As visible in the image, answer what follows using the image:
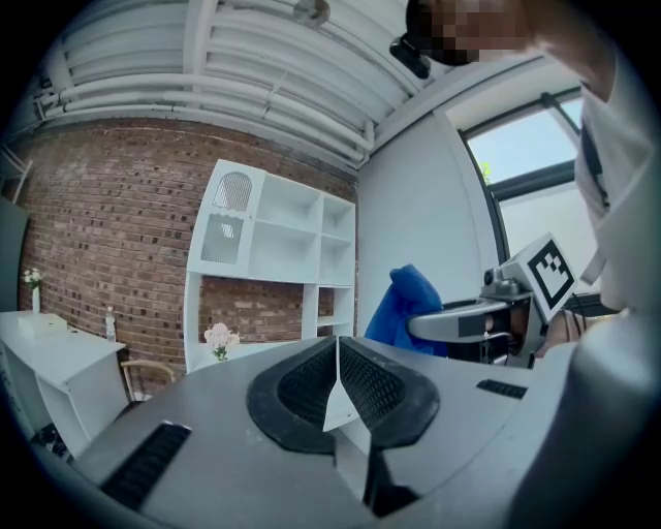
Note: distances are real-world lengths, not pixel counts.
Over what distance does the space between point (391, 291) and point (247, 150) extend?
1553 millimetres

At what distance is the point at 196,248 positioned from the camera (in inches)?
23.37

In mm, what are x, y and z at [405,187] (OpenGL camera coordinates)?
(613, 641, -1197)

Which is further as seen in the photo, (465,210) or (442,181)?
(442,181)

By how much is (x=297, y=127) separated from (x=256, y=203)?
2.768 feet

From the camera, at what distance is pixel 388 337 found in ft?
0.519

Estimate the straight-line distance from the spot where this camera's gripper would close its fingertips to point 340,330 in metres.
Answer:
1.098

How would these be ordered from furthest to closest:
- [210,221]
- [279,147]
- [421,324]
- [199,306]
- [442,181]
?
[279,147] → [442,181] → [199,306] → [210,221] → [421,324]

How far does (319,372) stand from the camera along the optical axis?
0.085 metres

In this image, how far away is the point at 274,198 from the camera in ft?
3.509

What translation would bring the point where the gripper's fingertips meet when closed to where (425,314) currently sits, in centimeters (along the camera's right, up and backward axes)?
(8.3, 0.1, -2.9)

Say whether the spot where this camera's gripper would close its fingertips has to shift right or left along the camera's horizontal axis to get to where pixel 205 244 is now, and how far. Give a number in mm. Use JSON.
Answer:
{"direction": "left", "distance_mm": 627}

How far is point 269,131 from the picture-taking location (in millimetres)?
1068

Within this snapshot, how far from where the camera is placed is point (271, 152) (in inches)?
46.29

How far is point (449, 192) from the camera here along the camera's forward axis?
2.894ft

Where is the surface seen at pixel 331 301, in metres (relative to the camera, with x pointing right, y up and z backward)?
(-0.025, -0.325, -1.267)

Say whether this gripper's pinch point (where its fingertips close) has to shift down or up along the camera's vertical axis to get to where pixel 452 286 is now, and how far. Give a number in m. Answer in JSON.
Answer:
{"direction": "down", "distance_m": 0.101}

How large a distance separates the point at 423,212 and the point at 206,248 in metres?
1.391

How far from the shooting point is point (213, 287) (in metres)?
0.857

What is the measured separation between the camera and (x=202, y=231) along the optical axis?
61.5 centimetres

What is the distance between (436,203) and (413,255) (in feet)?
1.389

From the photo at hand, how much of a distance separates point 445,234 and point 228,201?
1319 millimetres

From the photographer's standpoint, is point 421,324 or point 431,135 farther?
point 431,135

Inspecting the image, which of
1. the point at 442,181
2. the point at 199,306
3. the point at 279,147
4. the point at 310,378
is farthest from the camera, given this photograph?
the point at 279,147

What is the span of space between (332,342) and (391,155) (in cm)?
177.2

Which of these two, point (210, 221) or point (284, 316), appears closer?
point (210, 221)

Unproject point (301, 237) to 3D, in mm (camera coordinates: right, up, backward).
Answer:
(-224, 170, -1036)
